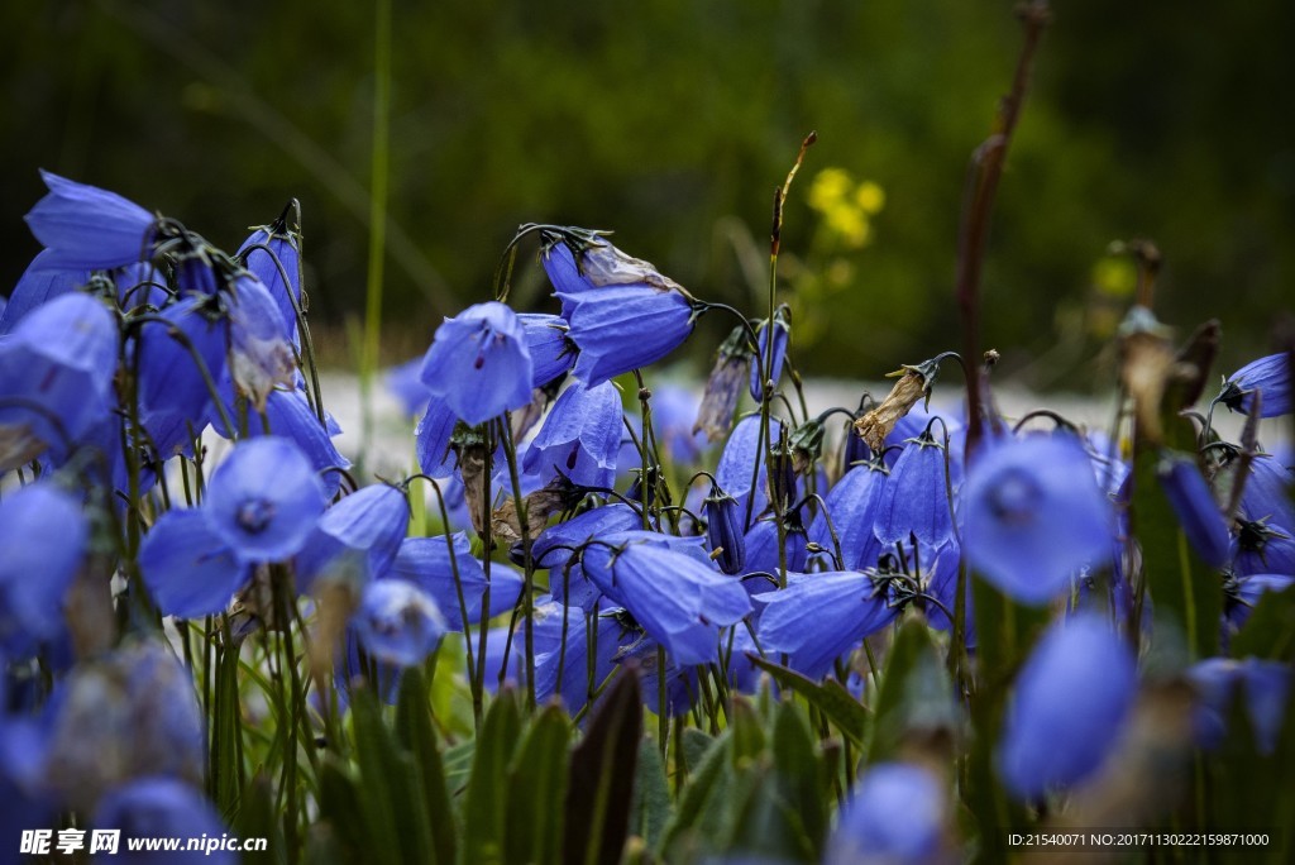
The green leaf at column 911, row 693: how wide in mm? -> 10
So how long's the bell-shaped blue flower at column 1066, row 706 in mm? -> 20
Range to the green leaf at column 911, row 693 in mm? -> 229
